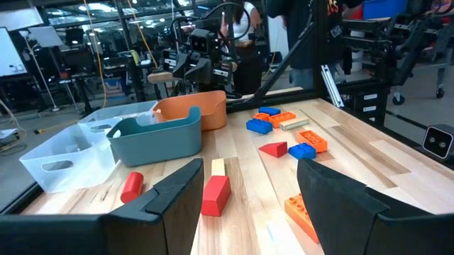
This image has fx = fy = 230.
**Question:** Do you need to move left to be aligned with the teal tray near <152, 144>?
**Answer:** Yes.

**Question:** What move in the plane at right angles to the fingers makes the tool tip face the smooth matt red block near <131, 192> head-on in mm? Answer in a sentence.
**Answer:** You point straight at the smooth matt red block near <131, 192> after moving 173 mm left and 171 mm down.

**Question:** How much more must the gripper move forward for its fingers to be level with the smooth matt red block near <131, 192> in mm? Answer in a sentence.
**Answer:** Moving straight along its axis, the tool tip reaches the level of the smooth matt red block near <131, 192> after 224 mm.

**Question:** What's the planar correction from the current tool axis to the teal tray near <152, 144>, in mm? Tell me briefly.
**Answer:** The gripper should go 173 mm left and 137 mm down.

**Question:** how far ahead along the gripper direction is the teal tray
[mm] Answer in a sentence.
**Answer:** In the gripper's forward direction, the gap from the tips to the teal tray measures 345 mm.

